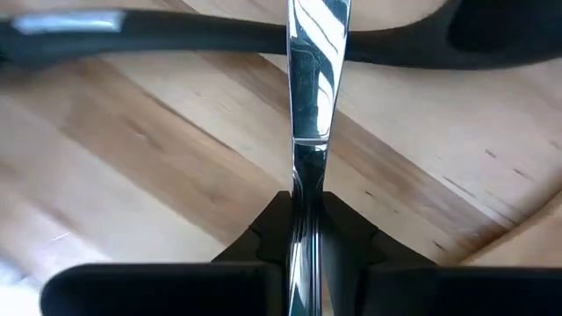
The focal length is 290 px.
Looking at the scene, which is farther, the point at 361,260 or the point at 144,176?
the point at 144,176

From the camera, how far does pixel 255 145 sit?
14.0cm

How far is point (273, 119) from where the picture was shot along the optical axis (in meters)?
0.138

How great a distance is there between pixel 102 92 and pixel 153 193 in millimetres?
58

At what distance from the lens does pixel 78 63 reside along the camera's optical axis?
5.65 inches

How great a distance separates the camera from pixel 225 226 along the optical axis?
0.146 metres

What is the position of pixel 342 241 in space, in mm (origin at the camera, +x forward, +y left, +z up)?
(73, -15, -21)

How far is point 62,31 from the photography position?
129mm

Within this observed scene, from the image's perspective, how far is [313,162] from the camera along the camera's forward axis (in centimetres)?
9.4

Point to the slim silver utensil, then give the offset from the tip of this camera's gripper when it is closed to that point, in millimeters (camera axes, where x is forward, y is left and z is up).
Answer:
(306, 104), offset (-19, 2, 37)

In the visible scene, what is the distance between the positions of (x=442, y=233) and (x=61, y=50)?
20.1 centimetres

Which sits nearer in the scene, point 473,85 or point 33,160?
point 473,85

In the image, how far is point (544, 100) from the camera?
0.418 ft

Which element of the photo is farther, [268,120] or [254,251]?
[268,120]

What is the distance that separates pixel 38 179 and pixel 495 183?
0.766ft

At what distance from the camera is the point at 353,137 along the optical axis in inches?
5.36

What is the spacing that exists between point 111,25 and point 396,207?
158 millimetres

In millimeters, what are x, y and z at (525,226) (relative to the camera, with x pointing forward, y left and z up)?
(131, -113, -31)
